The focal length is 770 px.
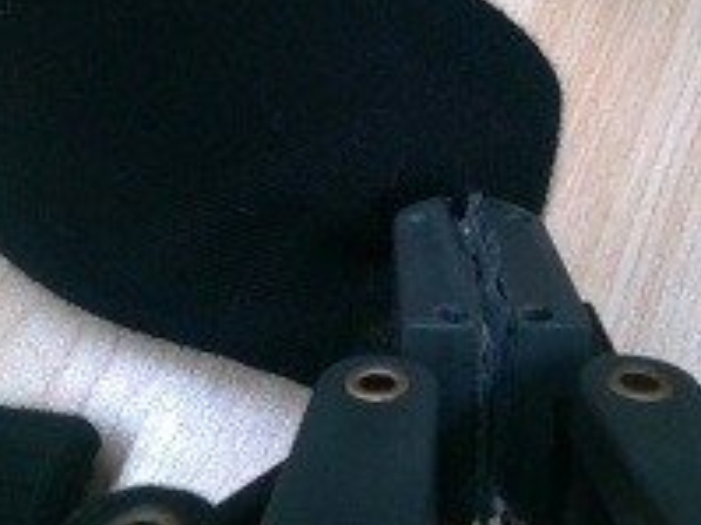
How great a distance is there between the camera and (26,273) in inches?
4.35

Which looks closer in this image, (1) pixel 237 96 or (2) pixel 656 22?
(1) pixel 237 96

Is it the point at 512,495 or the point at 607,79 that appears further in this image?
the point at 607,79

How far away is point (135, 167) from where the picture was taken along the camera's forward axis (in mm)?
103

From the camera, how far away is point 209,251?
0.10 meters

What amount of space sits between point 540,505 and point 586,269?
53mm

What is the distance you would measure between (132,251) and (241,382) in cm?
2.2

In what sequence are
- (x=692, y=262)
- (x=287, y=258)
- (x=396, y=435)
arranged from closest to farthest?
(x=396, y=435)
(x=287, y=258)
(x=692, y=262)

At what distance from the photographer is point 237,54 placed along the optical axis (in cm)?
11.0

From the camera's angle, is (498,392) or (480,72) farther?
(480,72)

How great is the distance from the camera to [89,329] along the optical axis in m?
0.11

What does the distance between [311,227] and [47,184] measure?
3.6cm

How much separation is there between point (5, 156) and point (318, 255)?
4.5 cm

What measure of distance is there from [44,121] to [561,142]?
0.08 m

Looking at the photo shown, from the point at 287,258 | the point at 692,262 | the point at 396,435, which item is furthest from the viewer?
the point at 692,262

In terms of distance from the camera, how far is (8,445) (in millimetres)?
105

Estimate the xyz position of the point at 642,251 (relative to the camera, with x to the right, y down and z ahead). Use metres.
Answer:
(0.047, -0.002, 0.121)

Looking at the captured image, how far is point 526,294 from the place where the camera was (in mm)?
78

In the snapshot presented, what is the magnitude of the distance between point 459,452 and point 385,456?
0.062 ft

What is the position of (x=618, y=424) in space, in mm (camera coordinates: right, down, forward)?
(22, 13, 62)

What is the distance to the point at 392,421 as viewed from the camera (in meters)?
0.07

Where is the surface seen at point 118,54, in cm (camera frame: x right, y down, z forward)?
(-3.4, -3.0, 11.1)

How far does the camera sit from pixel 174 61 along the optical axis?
110 mm
